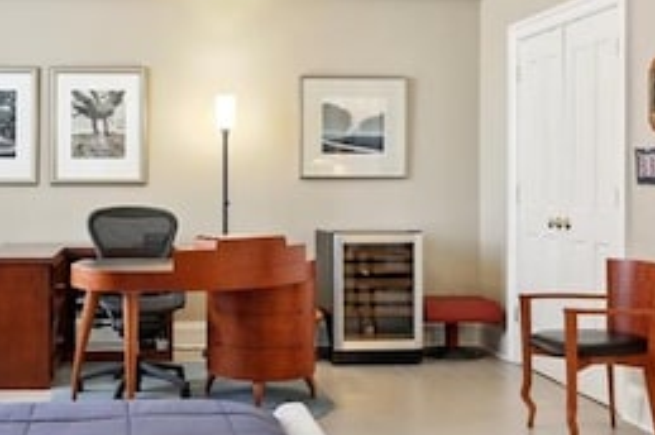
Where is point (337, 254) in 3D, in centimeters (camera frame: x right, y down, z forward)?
(4, 24, 558)

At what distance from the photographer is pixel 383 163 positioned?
20.3 feet

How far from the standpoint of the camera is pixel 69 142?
5668 mm

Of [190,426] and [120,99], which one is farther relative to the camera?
[120,99]

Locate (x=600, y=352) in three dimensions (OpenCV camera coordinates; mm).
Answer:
(1172, 595, 3920)

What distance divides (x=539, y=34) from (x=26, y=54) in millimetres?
3404

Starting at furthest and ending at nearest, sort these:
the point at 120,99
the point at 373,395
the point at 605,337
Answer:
the point at 120,99 > the point at 373,395 > the point at 605,337

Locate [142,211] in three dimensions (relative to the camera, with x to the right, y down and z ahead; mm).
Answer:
(-1143, -40, 5005)

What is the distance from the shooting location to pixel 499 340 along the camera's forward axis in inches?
240

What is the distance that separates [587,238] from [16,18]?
395cm

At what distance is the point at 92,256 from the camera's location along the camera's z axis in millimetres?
5235

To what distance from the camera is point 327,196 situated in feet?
20.1

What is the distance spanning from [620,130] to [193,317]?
120 inches

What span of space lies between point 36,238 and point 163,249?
48.4 inches

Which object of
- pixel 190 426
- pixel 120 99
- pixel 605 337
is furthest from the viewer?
pixel 120 99

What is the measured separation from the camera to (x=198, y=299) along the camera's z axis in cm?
593

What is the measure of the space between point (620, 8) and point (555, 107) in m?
0.86

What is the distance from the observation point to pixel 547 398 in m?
4.98

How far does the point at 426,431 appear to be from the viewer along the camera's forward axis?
13.7 feet

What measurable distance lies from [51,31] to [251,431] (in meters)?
4.12

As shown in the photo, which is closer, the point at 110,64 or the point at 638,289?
the point at 638,289

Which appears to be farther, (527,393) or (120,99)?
(120,99)

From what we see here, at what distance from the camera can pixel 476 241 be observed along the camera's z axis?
6.38 meters
